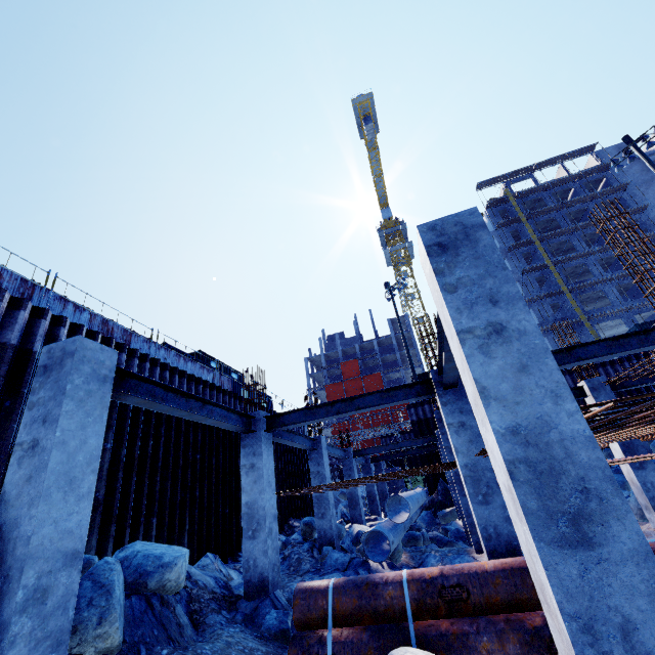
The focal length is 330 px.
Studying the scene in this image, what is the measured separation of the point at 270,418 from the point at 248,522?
2.40 metres

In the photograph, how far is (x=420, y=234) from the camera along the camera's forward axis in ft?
10.9

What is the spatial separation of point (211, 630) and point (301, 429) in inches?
738

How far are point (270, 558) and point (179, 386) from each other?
25.9 feet

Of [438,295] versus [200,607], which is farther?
[200,607]

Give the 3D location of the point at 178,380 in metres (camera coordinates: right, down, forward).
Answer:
(-5.93, 2.10, 13.03)

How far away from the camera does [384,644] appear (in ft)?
15.7

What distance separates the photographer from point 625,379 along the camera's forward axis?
34.0 feet

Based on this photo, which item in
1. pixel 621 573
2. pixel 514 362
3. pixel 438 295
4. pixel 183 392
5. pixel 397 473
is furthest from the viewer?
pixel 397 473

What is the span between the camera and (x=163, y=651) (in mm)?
4516

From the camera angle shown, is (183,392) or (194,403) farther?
(194,403)

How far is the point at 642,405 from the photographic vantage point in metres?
2.91

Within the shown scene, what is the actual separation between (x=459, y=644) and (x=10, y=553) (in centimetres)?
555

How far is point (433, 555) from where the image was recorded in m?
10.0

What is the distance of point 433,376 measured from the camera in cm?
762

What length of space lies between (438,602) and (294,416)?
15.5ft

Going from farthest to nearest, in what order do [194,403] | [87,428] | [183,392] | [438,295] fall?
1. [194,403]
2. [183,392]
3. [87,428]
4. [438,295]

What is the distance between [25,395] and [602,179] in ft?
207

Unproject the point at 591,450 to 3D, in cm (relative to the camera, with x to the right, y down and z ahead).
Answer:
(177, 83, 220)

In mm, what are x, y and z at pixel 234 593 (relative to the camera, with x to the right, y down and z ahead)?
(-2036, 5838, 7199)

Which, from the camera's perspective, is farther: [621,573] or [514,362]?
[514,362]

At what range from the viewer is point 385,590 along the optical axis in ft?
17.4

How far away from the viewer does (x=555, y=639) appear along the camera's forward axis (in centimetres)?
226
